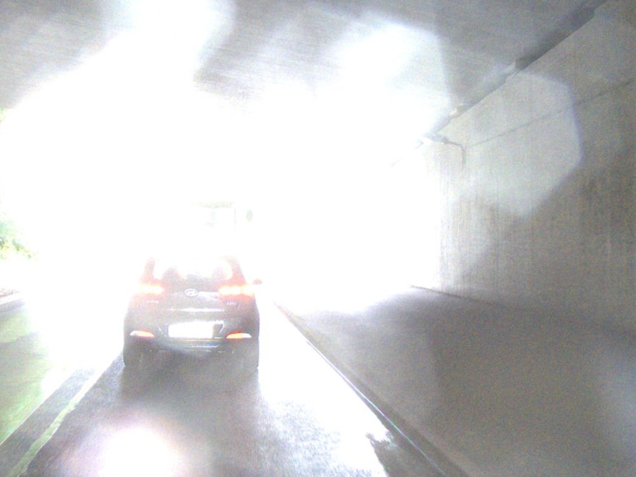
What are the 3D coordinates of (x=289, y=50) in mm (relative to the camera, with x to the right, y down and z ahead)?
(-603, -3832, 22143)

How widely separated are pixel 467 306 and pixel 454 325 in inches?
203

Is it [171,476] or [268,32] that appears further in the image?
[268,32]

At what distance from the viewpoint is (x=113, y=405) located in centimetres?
972

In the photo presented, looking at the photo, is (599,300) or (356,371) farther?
(599,300)

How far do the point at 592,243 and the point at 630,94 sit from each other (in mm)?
2750

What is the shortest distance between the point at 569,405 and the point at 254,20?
12348mm

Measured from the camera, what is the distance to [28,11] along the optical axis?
19.1 m

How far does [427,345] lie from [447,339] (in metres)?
1.09

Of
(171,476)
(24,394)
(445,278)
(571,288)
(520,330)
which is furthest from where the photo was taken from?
(445,278)

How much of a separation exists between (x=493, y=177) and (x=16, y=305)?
11.6 meters

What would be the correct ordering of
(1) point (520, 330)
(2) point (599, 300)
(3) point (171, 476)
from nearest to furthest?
(3) point (171, 476) < (1) point (520, 330) < (2) point (599, 300)

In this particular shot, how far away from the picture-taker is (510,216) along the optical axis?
2318 centimetres

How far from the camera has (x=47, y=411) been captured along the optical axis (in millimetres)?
9320

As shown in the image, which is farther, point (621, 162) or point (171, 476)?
point (621, 162)

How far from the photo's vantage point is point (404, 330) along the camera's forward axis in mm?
16939

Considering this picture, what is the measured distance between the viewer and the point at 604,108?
1782cm

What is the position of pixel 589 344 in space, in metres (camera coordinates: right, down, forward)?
(3.65, 1.37, 14.41)

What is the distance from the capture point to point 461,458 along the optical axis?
702cm

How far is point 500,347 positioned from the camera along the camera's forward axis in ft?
46.7

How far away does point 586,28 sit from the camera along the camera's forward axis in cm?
1863

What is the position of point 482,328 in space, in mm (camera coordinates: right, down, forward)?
(2648, 1393, 17095)

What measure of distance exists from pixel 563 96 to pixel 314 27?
4873mm
